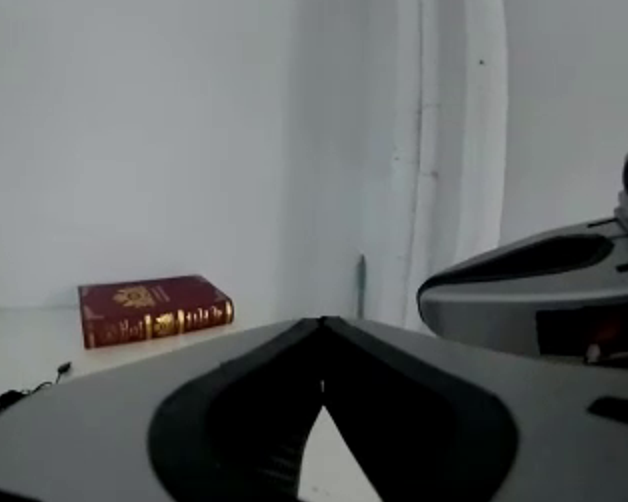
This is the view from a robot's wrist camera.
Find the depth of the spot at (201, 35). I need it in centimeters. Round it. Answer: Looks like 56 cm.
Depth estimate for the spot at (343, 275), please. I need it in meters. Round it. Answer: Approximately 1.06 m.
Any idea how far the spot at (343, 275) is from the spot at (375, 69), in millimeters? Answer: The distance is about 728 mm.
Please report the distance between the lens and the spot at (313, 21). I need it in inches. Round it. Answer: Somewhere near 29 in.
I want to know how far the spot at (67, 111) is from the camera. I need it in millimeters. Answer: Looks like 443 mm.
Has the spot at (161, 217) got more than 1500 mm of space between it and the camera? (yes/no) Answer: No.
